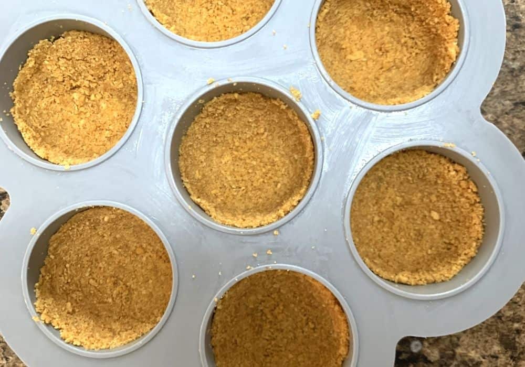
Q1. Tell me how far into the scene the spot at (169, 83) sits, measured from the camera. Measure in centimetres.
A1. 27.8 cm

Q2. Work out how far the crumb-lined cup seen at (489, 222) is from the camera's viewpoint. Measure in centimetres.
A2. 27.9 cm

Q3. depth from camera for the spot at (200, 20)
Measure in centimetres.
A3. 29.1 cm

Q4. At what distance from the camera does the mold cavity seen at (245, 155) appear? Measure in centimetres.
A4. 28.7 cm

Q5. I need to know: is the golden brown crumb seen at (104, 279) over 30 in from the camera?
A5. no

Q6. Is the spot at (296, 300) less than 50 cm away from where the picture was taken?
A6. yes

